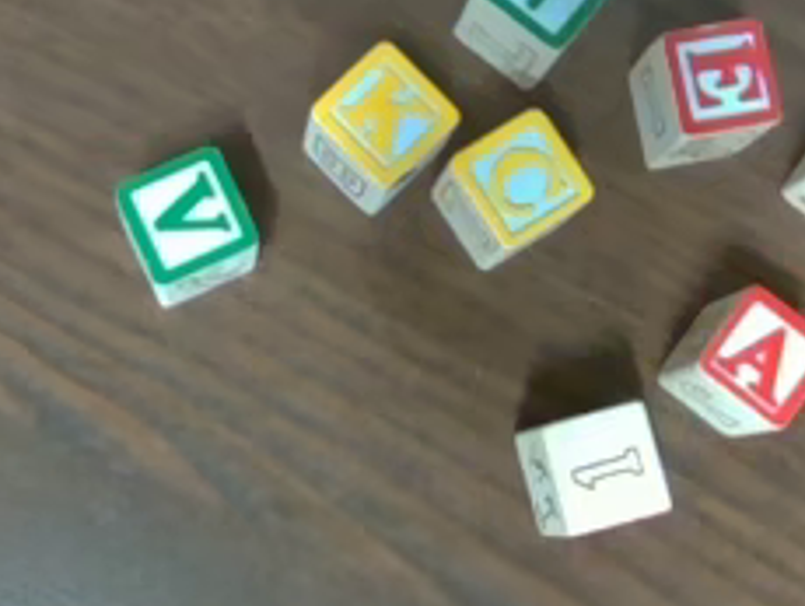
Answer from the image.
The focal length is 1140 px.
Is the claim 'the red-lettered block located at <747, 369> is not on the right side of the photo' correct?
no

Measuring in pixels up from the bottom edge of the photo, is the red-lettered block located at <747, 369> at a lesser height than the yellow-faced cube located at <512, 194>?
yes

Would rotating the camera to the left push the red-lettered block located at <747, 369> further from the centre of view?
yes

